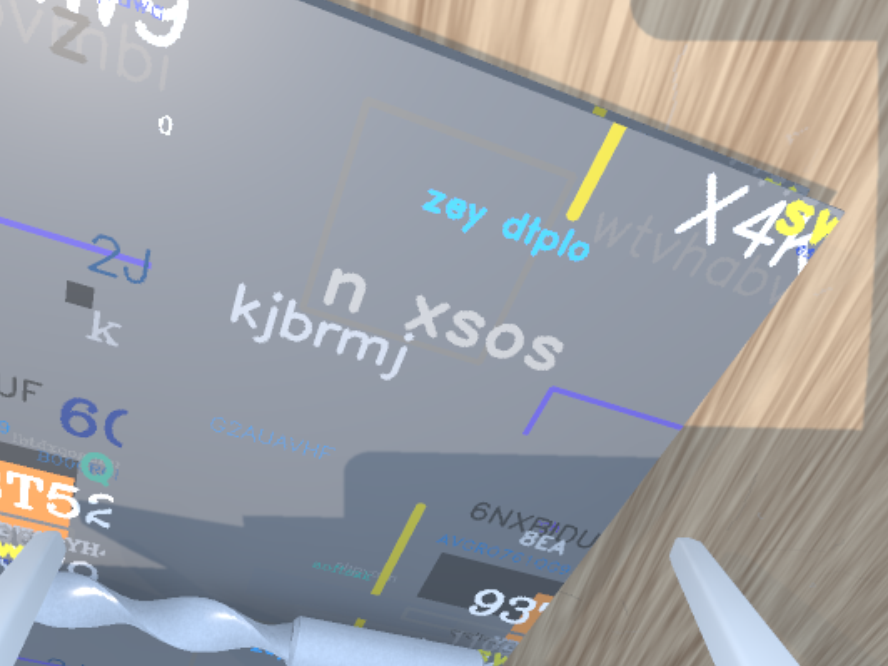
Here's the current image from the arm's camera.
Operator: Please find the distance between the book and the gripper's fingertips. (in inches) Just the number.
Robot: 1.6
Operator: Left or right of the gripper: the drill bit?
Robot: left
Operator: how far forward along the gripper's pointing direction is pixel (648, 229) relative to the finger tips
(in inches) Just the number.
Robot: 0.3
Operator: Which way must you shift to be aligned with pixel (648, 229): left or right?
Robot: right
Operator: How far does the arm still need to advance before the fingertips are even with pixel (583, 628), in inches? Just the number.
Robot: 0.6
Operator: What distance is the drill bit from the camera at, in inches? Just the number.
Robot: 5.5
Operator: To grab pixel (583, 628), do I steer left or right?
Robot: right
